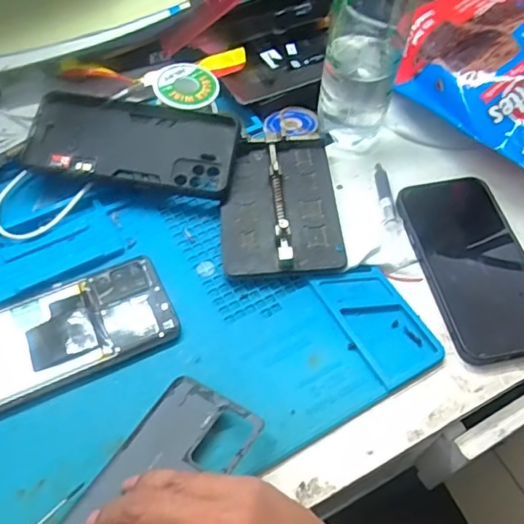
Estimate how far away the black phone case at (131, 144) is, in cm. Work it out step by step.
Edges: (31, 125), (234, 158)
Physical span ≈ 16.3 cm
Apparent span = √((234 - 31)² + (158 - 125)²) = 206 px
Focal length ≈ 540 px
Depth = focal length × physical span / apparent span = 540 × 16.3 / 206 = 42.7 cm
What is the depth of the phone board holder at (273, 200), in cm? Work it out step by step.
Edges: (282, 140), (282, 273)
Physical span ≈ 10.1 cm
Apparent span = 273 - 140 = 133 px
Depth = focal length × physical span / apparent span = 540 × 10.1 / 133 = 41.0 cm
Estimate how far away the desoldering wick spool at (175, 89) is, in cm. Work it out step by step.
Edges: (141, 81), (218, 81)
Physical span ≈ 6.5 cm
Apparent span = 218 - 141 = 77 px
Depth = focal length × physical span / apparent span = 540 × 6.5 / 77 = 45.6 cm
